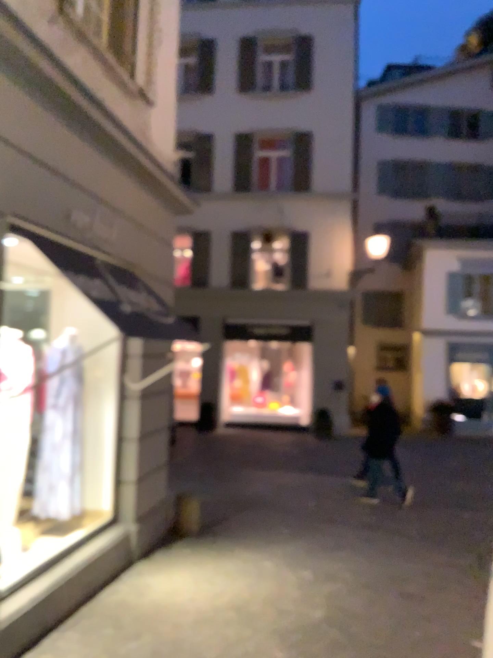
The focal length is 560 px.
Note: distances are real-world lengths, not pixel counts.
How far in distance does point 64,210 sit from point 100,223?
58 cm

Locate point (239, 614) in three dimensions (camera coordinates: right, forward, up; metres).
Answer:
(-0.05, 4.22, -2.20)

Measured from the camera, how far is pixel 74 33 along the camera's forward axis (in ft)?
13.6

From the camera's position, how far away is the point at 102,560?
4688 mm

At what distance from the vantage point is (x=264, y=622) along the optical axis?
411cm

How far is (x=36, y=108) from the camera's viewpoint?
3510mm

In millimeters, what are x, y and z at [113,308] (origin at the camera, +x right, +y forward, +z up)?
(-877, 3699, 89)

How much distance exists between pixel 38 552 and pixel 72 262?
2238 millimetres

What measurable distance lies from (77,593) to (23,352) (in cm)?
186

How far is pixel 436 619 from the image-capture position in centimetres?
430

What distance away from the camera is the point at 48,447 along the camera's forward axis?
4820 millimetres

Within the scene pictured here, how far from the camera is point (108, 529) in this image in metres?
4.95

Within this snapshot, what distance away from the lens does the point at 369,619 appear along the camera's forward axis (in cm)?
423

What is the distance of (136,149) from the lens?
4.95 m

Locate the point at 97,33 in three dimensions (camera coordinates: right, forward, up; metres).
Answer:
(-1.20, 4.52, 2.33)
